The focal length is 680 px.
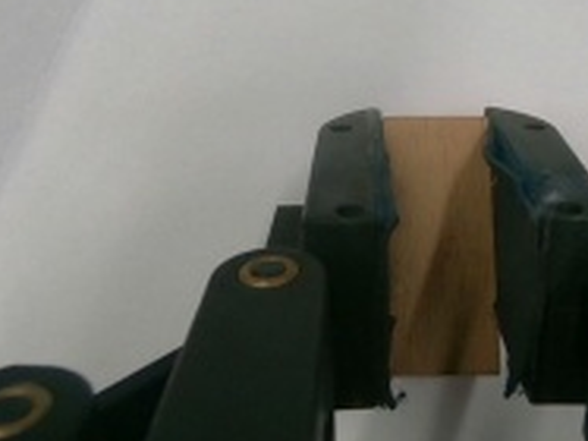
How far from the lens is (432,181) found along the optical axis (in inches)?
4.01

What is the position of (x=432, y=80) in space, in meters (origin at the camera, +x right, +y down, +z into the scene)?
(0.025, -0.025, 0.119)

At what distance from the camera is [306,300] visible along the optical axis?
2.88 inches

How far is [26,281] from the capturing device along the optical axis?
124 mm

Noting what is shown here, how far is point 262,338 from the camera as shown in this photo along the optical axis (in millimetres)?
68

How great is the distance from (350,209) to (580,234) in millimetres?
28

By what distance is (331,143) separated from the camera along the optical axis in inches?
3.88

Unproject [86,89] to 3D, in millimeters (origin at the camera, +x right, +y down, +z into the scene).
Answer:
(-37, -24, 130)

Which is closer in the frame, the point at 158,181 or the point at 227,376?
the point at 227,376

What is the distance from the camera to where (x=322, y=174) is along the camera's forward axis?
91 mm

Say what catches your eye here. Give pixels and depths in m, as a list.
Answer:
- small brown wooden block (444, 263): 0.100 m

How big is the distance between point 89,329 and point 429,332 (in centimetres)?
5.8

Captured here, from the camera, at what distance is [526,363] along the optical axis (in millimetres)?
85

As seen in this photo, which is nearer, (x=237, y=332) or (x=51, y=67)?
(x=237, y=332)

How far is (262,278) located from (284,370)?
0.02 meters

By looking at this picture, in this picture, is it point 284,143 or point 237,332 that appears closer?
point 237,332

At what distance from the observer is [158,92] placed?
0.13 m

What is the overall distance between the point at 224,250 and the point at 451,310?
41 mm
